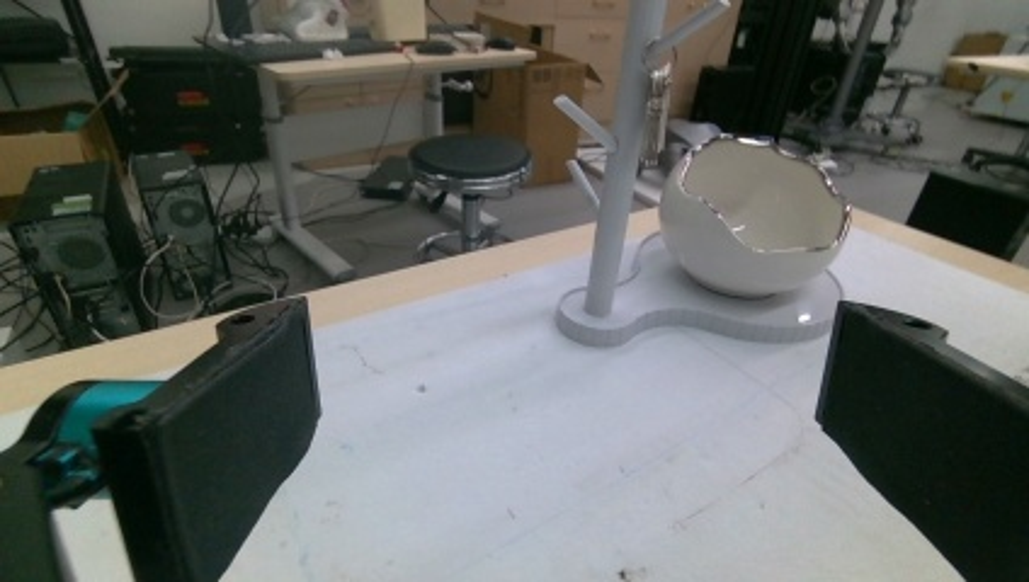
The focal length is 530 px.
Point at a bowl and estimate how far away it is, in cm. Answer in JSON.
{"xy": [755, 212], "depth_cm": 44.4}
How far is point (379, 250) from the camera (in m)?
1.818
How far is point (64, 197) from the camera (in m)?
1.226
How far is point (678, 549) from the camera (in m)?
0.244
